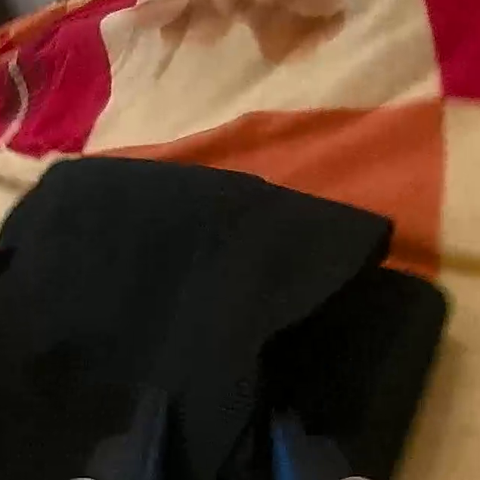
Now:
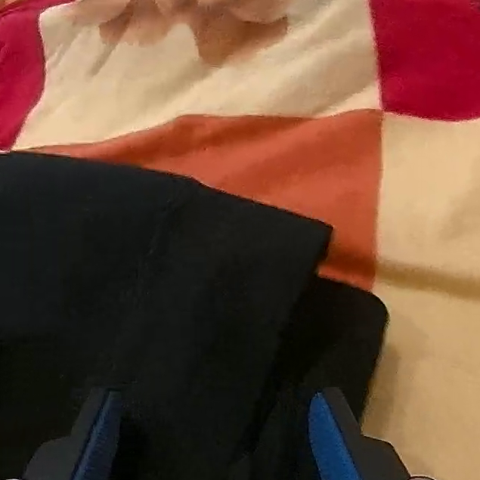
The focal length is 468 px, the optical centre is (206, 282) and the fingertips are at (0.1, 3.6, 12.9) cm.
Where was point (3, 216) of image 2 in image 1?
[78, 216]
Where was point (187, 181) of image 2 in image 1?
[250, 179]
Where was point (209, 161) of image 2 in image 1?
[276, 157]
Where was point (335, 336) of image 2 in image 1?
[399, 327]
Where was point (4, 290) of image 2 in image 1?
[82, 287]
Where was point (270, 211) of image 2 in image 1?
[326, 205]
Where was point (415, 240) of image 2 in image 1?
[479, 229]
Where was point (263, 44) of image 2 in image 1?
[322, 38]
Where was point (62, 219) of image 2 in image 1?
[136, 218]
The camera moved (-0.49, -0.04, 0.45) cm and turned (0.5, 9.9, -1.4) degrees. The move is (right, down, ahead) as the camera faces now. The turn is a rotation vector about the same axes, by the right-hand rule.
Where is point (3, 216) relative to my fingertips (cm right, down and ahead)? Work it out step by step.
Same point in image 1: (78, 216)
Lens distortion: too large to triangulate
Depth by eye ≈ 17.3 cm
Right of the camera ≈ -8.1 cm
Down from the camera ≈ -2.6 cm
Offset = (right, down, depth) - fingertips = (-8.1, -2.6, 17.3) - (0.1, 3.6, 12.9) = (-8.2, -6.2, 4.4) cm
Would closing now pinch that exact spot? no
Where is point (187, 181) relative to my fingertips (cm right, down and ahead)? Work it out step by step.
Same point in image 1: (250, 179)
Lens distortion: too large to triangulate
Depth by eye ≈ 15.9 cm
Right of the camera = (x - centre x) * depth / focal length = (187 - 206) * 15.9 / 468 = -0.6 cm
Down from the camera = (y - centre y) * depth / focal length = (181 - 282) * 15.9 / 468 = -3.4 cm
Offset = (right, down, depth) - fingertips = (-0.6, -3.4, 15.9) - (0.1, 3.6, 12.9) = (-0.7, -7.0, 3.0) cm
Would closing now pinch that exact spot? no
